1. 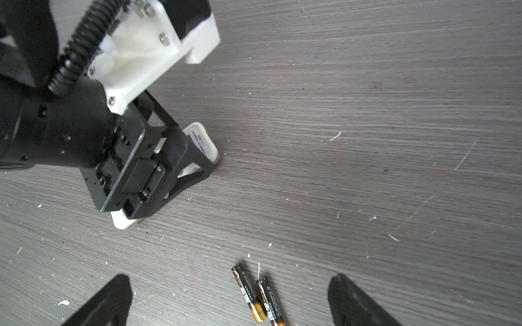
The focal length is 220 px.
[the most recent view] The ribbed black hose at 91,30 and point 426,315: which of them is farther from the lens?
point 426,315
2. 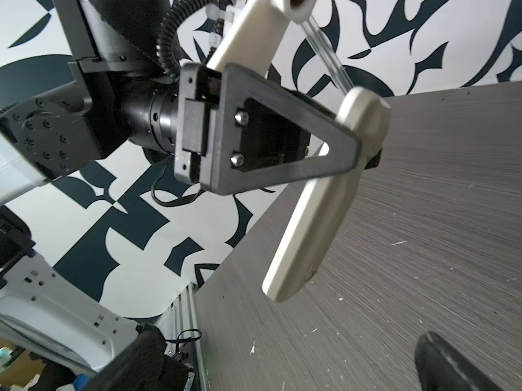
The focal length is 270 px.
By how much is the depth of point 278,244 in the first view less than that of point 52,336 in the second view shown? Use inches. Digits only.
9.8
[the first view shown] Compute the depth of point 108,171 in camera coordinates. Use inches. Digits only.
5.1
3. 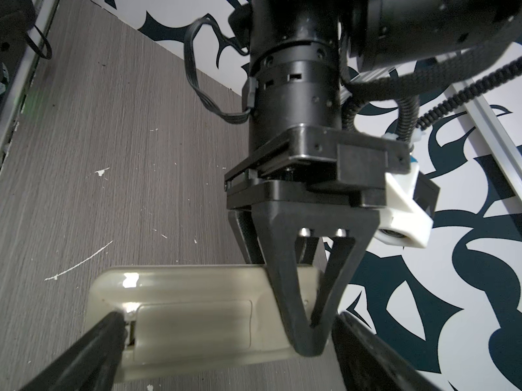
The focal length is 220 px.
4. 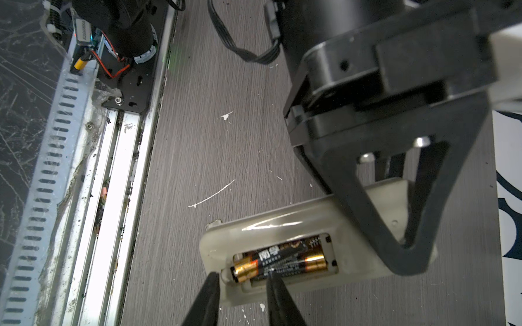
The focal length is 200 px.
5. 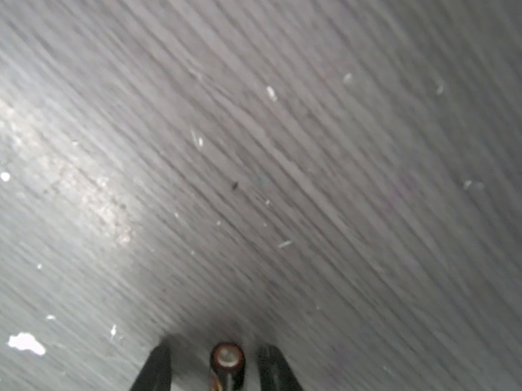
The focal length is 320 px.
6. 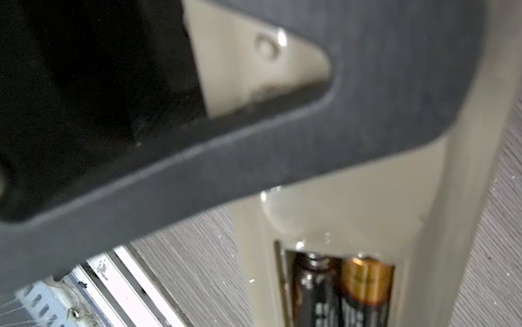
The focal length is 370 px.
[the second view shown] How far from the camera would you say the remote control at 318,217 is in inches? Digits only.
6.0
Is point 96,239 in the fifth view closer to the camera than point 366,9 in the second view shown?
Yes
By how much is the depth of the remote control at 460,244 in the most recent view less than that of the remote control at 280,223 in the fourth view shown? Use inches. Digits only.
2.0
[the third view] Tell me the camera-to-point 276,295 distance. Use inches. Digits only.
4.6
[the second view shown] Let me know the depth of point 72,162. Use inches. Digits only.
9.4
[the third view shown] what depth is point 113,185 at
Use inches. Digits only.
11.9
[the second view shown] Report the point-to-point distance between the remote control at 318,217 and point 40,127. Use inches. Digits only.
8.9
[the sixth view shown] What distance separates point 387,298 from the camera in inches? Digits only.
2.8
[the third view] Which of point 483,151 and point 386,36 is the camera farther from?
point 483,151
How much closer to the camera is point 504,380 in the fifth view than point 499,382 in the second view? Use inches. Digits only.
4.4
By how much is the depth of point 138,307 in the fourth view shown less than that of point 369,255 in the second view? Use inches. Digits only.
6.8
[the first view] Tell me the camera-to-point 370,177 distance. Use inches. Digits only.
8.0
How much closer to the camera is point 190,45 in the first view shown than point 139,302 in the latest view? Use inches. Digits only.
7.3
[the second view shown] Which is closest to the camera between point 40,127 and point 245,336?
point 40,127
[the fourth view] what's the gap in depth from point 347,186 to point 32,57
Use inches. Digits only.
6.1
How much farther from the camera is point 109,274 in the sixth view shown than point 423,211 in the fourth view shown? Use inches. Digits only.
9.4
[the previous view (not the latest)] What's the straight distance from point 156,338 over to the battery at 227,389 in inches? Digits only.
1.0
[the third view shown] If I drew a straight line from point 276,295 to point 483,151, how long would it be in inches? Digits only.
25.5
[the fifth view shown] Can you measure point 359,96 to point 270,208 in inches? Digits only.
1.3
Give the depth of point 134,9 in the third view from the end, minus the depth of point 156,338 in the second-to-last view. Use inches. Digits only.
4.0
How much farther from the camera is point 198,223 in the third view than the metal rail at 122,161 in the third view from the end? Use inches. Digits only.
5.0
